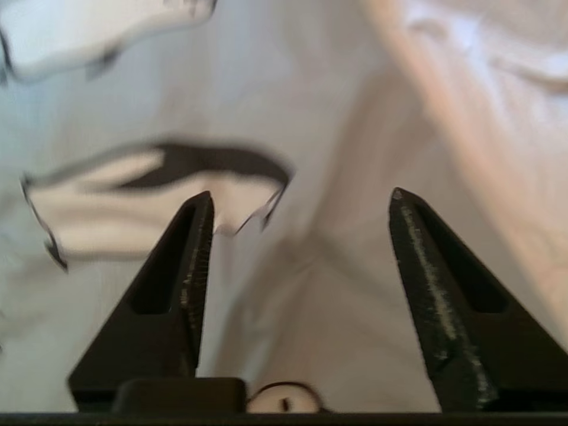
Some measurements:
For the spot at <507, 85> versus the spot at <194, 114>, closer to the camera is the spot at <194, 114>.
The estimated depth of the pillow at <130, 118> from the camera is 0.186 m.
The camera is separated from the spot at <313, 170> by 0.173 m.
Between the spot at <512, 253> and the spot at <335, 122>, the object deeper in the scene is the spot at <512, 253>.
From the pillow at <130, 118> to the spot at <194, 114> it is 0.032 m.
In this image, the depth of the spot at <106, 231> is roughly 0.168 m.
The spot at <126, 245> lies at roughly 0.165 m from the camera.
